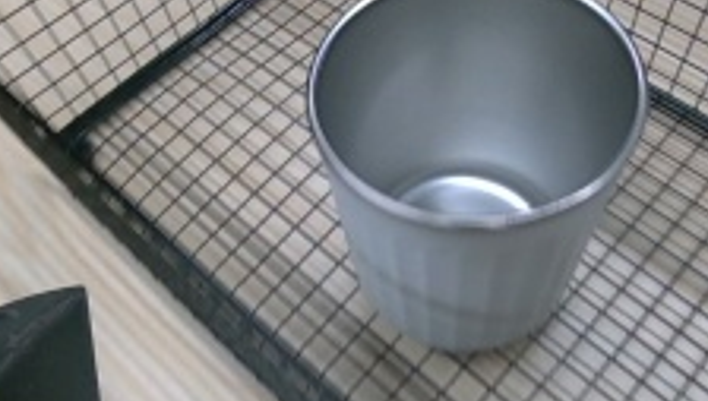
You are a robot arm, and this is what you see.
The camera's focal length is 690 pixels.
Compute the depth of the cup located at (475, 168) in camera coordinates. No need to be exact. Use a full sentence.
The camera's distance to the cup located at (475, 168) comes out to 28 cm.
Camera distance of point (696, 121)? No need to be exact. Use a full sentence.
The estimated depth of point (696, 121) from the camera is 29 cm.
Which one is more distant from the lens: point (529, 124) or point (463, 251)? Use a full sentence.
Depth comparison of point (529, 124) and point (463, 251): the farther is point (529, 124).
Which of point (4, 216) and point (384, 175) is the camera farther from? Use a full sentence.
Checking point (4, 216) against point (384, 175), the farther from the camera turns out to be point (4, 216).
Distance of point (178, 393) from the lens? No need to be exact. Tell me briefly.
Point (178, 393) is at a depth of 26 cm.
